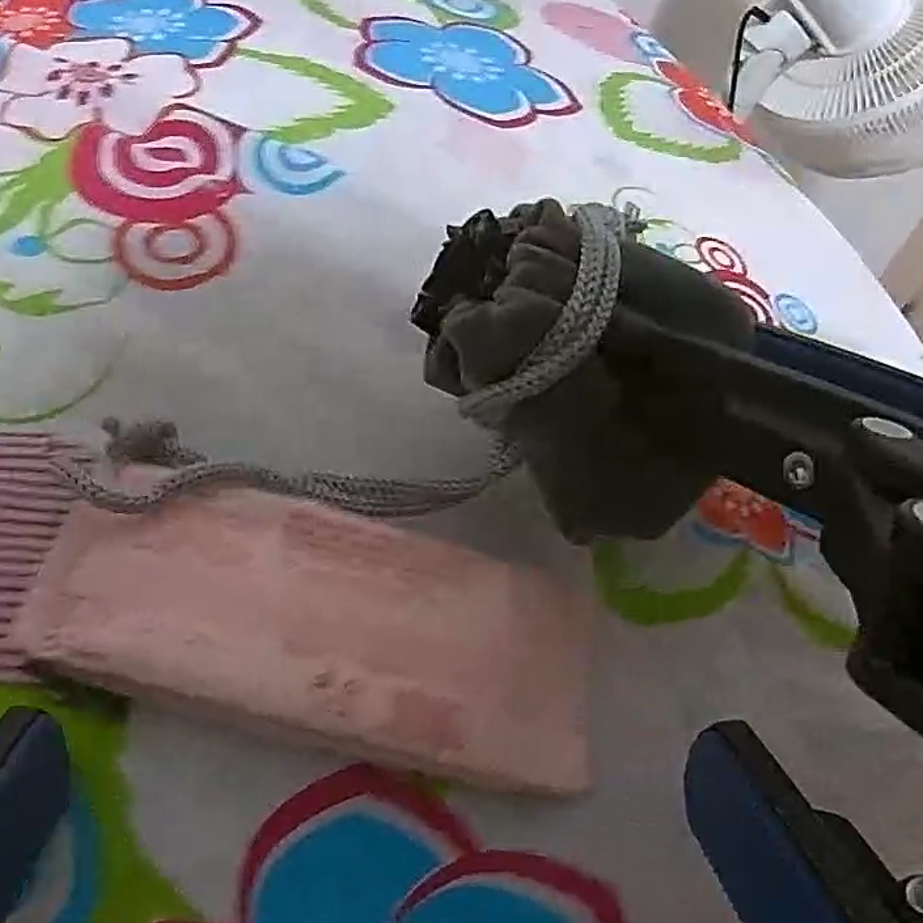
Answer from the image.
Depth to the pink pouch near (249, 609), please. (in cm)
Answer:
approx. 12.6 centimeters
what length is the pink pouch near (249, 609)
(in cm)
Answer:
approx. 9.3 centimeters
